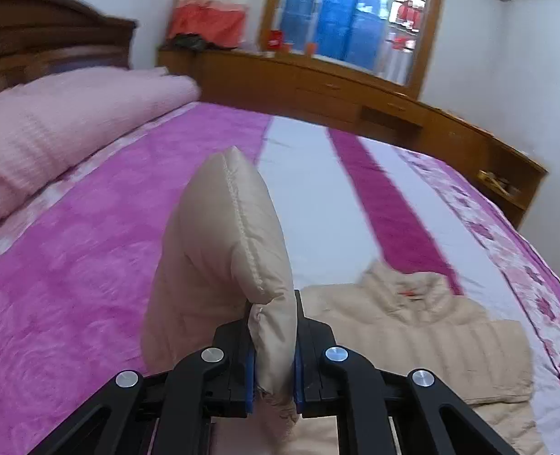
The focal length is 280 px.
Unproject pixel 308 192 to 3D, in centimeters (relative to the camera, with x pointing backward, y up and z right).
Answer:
(-69.9, 8.7, 7.0)

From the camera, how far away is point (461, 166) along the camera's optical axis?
1927 mm

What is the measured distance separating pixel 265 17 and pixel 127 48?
1.281 meters

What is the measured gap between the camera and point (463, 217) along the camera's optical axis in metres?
0.805

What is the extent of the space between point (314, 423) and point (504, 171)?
2.450 meters

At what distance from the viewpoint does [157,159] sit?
693 millimetres

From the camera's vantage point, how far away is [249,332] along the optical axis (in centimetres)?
8.5

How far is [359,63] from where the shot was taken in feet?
7.424

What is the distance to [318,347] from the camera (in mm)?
81

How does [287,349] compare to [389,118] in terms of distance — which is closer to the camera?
[287,349]

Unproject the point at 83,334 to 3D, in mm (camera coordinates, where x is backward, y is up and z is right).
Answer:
(-268, -132, -244)

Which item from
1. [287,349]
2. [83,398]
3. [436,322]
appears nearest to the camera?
[287,349]

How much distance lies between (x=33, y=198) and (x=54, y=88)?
0.359 meters

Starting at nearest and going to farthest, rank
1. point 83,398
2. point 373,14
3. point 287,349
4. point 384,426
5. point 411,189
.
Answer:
point 384,426, point 287,349, point 83,398, point 411,189, point 373,14

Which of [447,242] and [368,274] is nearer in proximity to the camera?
[368,274]

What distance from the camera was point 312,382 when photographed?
6.7cm

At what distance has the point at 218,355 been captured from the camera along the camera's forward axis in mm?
73

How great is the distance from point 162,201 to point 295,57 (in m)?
2.109

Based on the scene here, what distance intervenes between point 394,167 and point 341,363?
1.157 m

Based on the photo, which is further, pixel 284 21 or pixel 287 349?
pixel 284 21

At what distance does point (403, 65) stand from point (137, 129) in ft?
8.312

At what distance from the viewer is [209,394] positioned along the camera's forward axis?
2.48 inches

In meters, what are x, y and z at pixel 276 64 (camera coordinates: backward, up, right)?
(-1.839, 1.203, -0.018)
